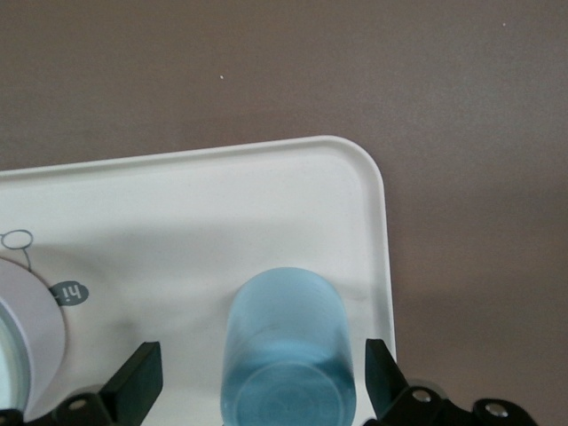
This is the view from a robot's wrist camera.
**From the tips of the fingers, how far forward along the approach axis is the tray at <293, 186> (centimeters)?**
about 5.4 centimeters

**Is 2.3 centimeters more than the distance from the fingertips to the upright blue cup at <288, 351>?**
no

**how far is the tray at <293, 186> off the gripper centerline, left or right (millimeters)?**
14 millimeters right

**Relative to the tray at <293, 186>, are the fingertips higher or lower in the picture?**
lower

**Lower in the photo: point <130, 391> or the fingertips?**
point <130, 391>

